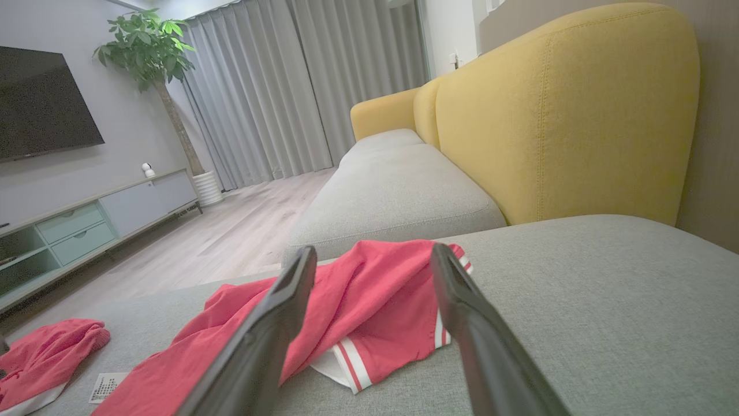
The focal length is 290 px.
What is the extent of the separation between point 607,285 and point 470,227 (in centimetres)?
36.4

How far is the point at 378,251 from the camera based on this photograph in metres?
0.30

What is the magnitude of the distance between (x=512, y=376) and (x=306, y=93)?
3941mm

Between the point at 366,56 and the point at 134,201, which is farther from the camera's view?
the point at 366,56

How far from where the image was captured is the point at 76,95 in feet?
7.03

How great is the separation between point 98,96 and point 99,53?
0.40 metres

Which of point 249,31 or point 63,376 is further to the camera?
point 249,31

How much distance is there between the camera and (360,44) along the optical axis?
328.2 centimetres

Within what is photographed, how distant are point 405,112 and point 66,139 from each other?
2730 mm

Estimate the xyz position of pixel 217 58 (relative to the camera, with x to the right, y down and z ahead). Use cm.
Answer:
(-185.1, -209.3, 338.1)

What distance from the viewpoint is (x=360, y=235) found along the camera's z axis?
674mm

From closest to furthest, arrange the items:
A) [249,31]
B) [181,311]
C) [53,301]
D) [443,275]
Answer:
[443,275]
[181,311]
[53,301]
[249,31]

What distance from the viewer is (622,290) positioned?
27.3cm

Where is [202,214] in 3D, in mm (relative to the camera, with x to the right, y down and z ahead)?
(-1764, -181, 2971)

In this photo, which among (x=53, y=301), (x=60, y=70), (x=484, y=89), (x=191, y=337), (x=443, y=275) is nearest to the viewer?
(x=443, y=275)

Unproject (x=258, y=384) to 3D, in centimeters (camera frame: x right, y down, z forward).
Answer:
(-2.5, 3.4, 6.3)

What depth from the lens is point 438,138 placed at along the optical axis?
163.1 centimetres

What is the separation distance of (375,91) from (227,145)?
2091mm

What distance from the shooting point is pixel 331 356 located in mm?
267

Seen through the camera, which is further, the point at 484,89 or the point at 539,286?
the point at 484,89

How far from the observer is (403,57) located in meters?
3.32

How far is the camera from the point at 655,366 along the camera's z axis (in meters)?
0.20

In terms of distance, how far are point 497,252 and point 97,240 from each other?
2.56 m
